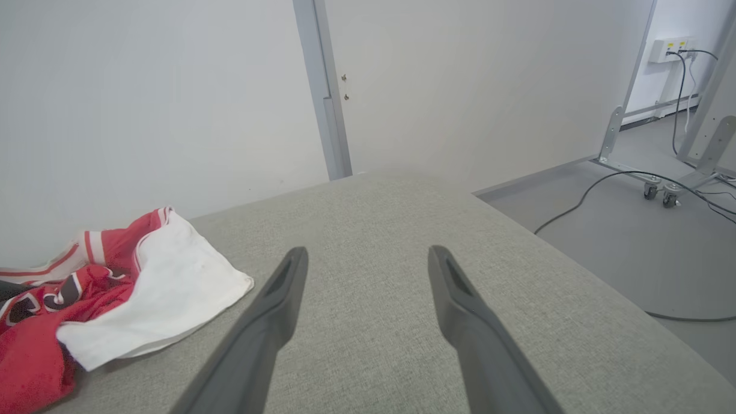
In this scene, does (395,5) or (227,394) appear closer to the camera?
(227,394)

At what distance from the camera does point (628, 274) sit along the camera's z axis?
0.728 metres

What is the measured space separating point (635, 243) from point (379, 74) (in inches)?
32.31

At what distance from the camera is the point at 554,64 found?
0.838 meters

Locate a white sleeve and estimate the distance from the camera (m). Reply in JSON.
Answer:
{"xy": [157, 301], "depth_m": 0.235}

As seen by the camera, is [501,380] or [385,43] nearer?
[501,380]

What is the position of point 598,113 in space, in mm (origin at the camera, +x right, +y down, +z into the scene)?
(768, -313, 986)

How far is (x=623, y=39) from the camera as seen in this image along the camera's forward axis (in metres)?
0.881

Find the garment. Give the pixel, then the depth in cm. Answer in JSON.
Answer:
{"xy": [50, 324], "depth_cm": 20.0}

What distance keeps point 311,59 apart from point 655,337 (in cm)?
63.9

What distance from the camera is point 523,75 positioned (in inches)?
32.34

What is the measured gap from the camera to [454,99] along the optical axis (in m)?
0.780

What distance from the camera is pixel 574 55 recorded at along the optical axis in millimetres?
847

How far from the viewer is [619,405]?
0.577 feet

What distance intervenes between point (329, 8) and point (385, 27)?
130 millimetres

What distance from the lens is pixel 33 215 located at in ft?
1.558

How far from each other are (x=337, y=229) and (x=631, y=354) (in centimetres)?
27.7

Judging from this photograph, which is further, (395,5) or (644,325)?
(395,5)

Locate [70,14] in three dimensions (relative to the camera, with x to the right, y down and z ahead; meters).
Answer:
(-0.435, -0.282, 0.394)
